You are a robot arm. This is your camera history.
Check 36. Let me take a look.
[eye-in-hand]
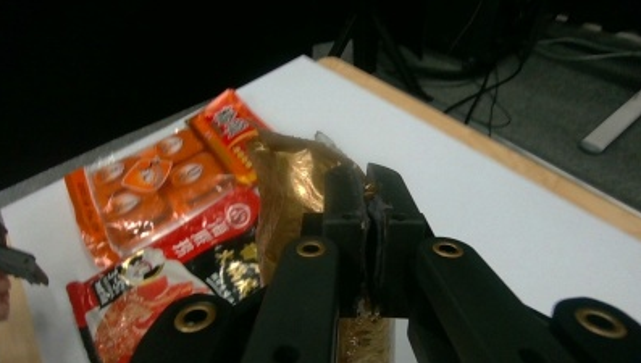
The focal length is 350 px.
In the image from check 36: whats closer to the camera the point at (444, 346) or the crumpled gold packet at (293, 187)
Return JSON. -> {"value": "point at (444, 346)"}
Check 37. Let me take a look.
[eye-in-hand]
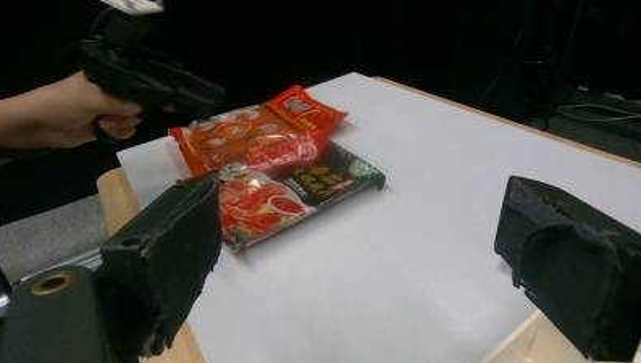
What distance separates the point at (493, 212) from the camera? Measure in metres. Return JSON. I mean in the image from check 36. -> {"value_m": 0.38}
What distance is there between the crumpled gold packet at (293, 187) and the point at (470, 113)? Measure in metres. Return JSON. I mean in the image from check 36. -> {"value_m": 1.48}
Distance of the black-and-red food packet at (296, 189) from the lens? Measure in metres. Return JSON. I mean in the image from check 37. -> {"value_m": 0.41}
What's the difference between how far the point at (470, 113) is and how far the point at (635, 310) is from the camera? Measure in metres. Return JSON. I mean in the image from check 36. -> {"value_m": 1.12}
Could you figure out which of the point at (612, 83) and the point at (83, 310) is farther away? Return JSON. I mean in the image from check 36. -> {"value": "point at (612, 83)"}
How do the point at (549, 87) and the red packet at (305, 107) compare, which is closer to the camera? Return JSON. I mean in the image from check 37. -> {"value": "red packet at (305, 107)"}
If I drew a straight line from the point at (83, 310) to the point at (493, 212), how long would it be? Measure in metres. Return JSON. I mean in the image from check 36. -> {"value_m": 0.42}
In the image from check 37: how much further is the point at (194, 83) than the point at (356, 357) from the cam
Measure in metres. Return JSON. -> {"value_m": 0.13}
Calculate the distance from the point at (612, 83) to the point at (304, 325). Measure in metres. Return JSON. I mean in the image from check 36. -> {"value_m": 1.93}
